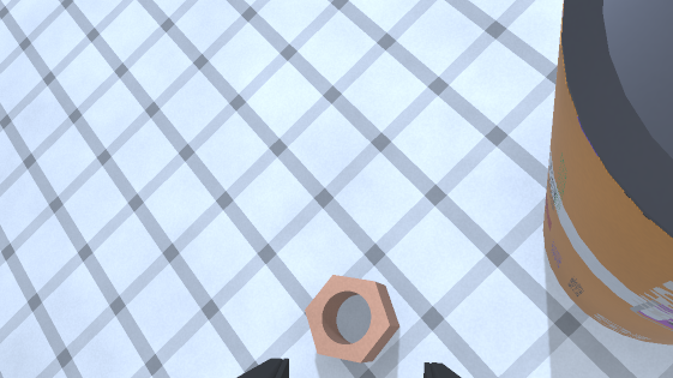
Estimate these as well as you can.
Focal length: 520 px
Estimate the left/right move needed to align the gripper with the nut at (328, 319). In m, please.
0.012 meters to the left, roughly.
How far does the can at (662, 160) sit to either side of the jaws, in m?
0.034 meters to the right.
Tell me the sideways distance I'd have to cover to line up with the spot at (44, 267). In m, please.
It's 0.139 meters to the left.
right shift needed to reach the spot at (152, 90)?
Nope
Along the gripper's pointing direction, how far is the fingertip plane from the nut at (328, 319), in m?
Around 0.048 meters forward.
